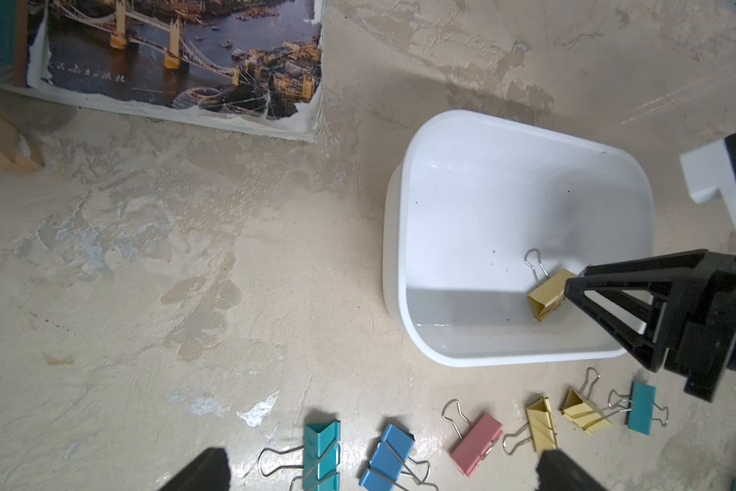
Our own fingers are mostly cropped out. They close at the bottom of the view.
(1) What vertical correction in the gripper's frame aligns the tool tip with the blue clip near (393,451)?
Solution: 0.140 metres down.
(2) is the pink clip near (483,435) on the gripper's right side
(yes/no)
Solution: Yes.
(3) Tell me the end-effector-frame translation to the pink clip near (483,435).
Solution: 0.086 metres right, 0.155 metres down and 0.136 metres forward.
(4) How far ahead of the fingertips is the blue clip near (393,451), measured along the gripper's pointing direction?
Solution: 0.110 metres.
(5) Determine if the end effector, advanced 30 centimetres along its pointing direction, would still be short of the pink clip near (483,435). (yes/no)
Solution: No.
